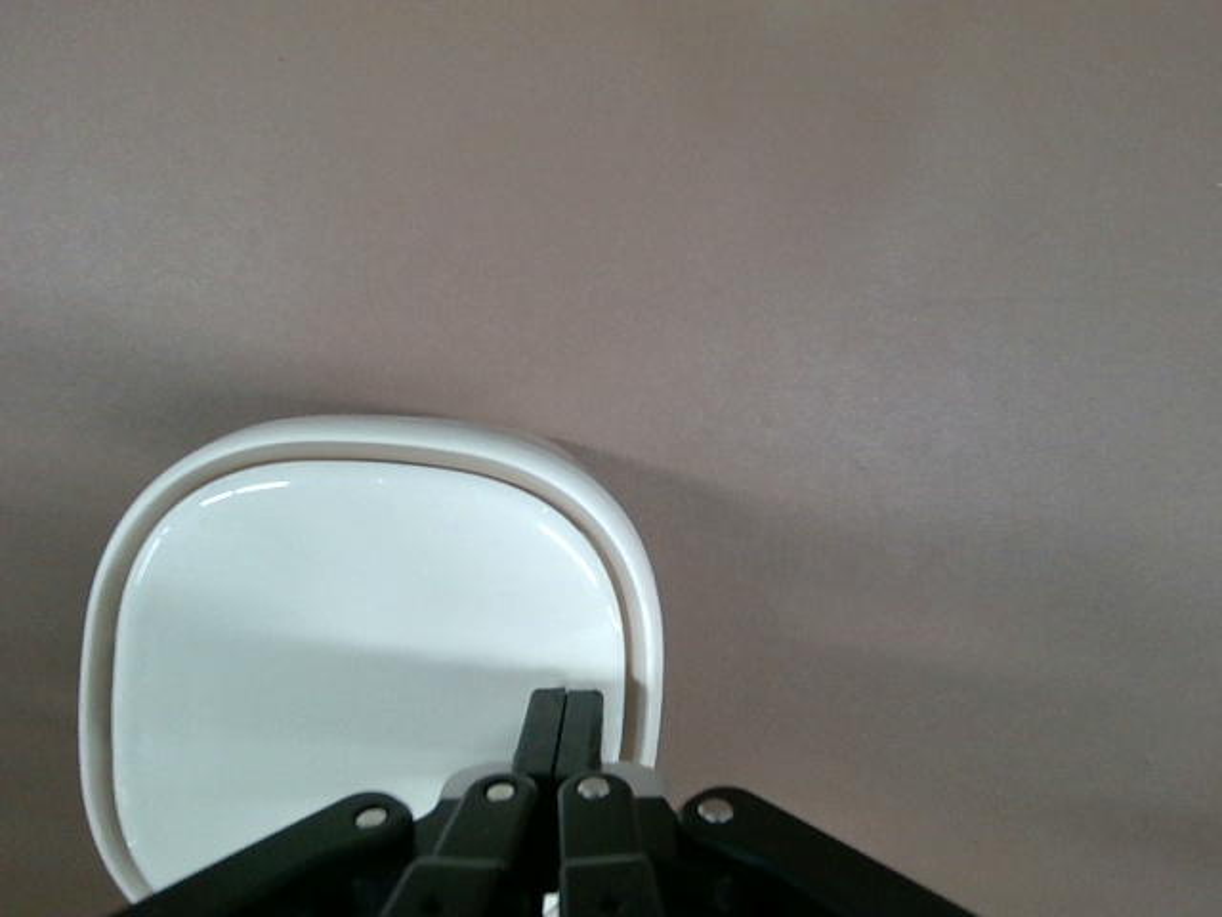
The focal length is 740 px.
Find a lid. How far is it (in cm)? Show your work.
Pixel: (337, 602)
Edges: (83, 692), (639, 546)
Span in pixels = √((639 - 83)² + (692 - 546)²) = 575 px
Physical span ≈ 13.0 cm
Depth = focal length · physical span / span in pixels = 740 · 13.0 / 575 = 16.7 cm
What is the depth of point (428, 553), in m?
0.161
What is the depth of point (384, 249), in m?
0.280
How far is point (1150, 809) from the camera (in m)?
0.321
